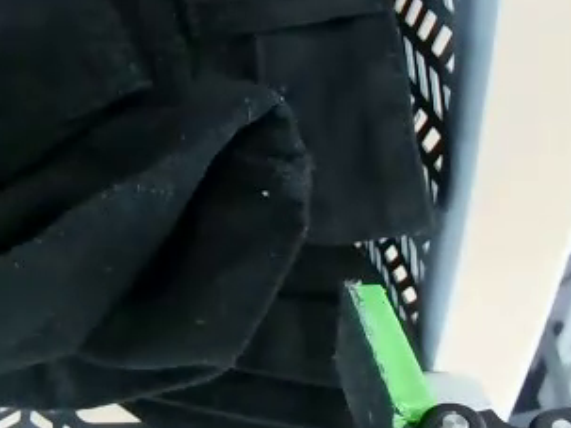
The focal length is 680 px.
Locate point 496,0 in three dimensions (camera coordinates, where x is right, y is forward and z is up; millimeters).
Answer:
(59, 175, 56)

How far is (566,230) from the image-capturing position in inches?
15.81

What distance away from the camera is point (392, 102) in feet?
0.687

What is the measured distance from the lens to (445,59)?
202 mm

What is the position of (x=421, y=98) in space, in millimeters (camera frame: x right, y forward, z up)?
(47, 229, 38)

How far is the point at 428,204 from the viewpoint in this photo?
216 mm

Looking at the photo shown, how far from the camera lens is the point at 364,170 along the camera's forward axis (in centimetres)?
21.5

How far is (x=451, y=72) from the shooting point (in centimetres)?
19.9

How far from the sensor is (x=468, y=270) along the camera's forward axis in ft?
1.343

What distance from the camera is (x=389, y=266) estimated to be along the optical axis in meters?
0.274

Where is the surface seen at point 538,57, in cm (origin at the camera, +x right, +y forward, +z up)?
(12.9, 32.6, 7.5)

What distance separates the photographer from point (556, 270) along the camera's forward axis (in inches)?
16.60
